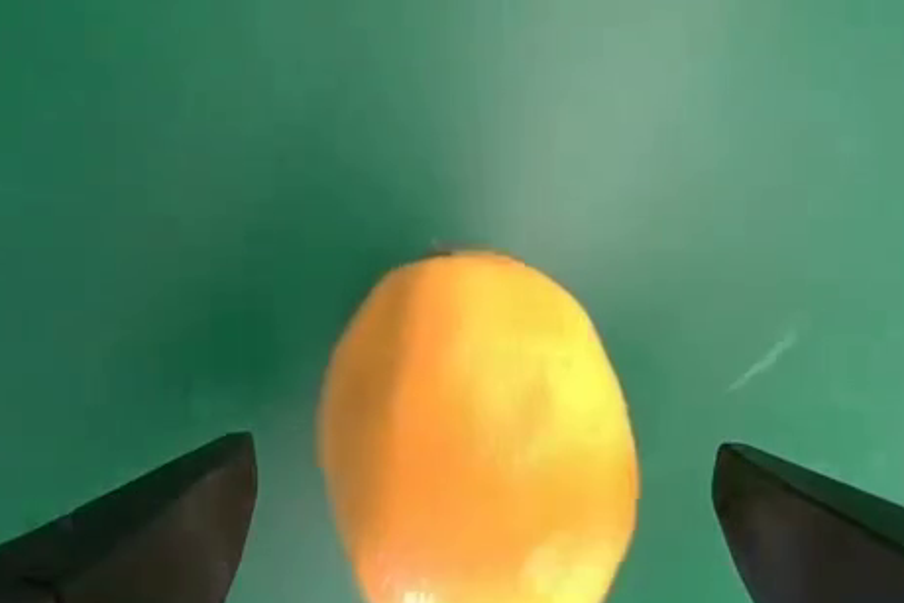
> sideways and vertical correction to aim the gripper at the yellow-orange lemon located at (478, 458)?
0.4 cm left, 1.0 cm up.
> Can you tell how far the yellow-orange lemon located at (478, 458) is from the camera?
9.0 cm.
